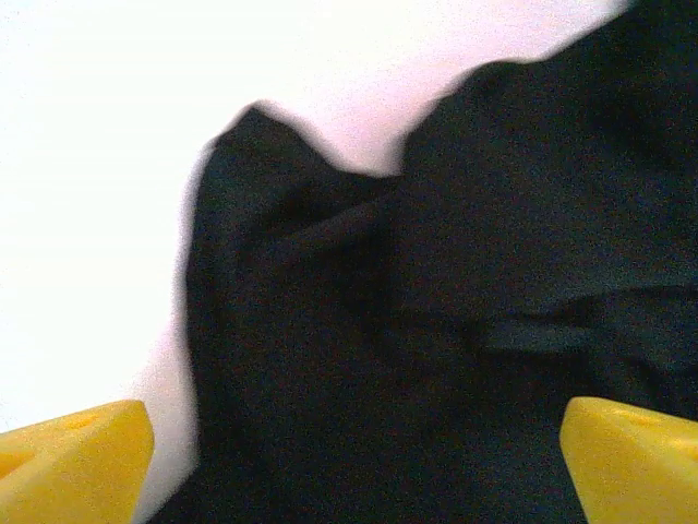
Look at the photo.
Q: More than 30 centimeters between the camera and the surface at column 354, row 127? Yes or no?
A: No.
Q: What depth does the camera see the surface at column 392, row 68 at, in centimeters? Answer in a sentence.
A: From where the picture was taken, the surface at column 392, row 68 is about 21.4 centimeters away.
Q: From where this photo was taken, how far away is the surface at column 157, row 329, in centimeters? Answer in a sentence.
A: The surface at column 157, row 329 appears at a camera distance of 15.8 centimeters.
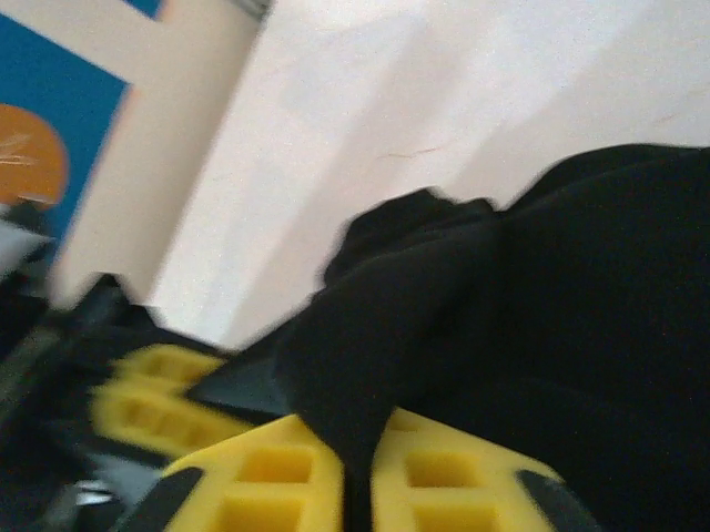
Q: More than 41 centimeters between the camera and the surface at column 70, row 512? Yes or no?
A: No.
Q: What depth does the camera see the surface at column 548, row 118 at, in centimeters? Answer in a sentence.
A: From where the picture was taken, the surface at column 548, row 118 is about 29.8 centimeters away.
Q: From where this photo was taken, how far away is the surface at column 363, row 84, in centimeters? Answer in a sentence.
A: The surface at column 363, row 84 appears at a camera distance of 46.2 centimeters.
